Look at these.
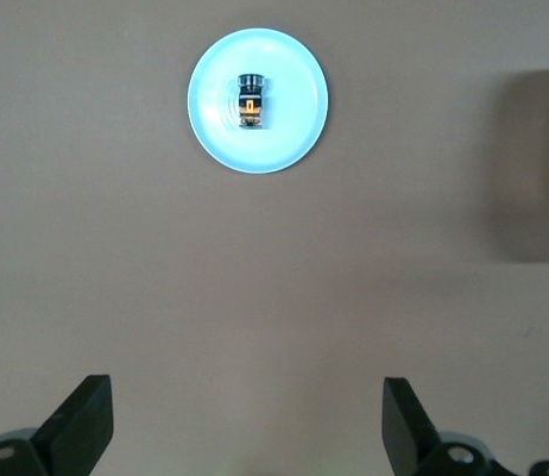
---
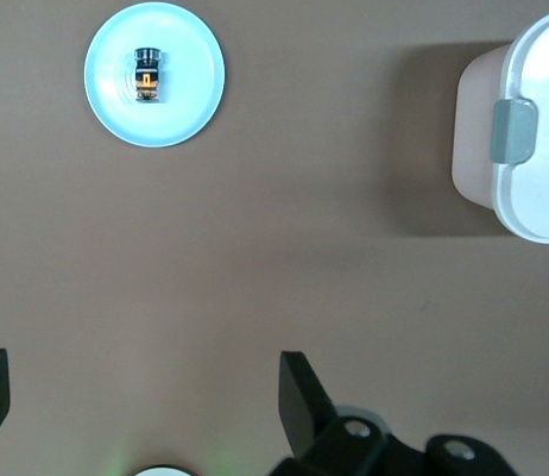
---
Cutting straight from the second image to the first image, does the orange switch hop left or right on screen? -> right
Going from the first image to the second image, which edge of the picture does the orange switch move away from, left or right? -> right
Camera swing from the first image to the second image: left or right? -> right
